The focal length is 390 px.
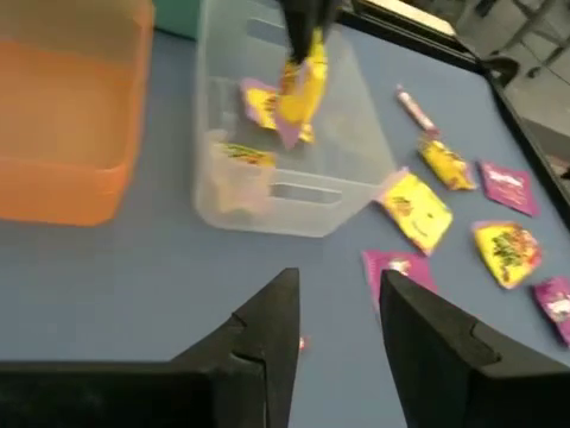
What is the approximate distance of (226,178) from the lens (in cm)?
24.3

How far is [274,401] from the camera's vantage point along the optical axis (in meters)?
0.07

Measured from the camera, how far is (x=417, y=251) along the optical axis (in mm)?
363

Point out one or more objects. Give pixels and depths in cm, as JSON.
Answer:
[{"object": "packet", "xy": [305, 83], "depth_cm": 26.7}]

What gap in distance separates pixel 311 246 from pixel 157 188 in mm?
128

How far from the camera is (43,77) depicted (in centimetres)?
30.9

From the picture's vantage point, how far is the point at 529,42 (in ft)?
12.14

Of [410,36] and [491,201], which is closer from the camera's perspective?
[491,201]

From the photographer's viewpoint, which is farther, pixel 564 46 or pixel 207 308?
pixel 564 46

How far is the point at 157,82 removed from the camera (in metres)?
0.36

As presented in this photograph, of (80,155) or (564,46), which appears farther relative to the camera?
(564,46)

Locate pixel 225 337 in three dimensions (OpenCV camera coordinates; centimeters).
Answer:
(-1.0, 2.1, 6.6)

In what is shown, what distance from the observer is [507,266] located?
0.38 metres

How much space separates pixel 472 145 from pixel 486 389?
53.8cm

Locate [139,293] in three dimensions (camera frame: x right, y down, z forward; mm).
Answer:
(-90, 49, 245)

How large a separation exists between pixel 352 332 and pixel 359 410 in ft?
0.18

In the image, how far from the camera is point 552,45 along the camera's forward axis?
363.3 cm

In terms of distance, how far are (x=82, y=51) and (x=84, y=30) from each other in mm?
19
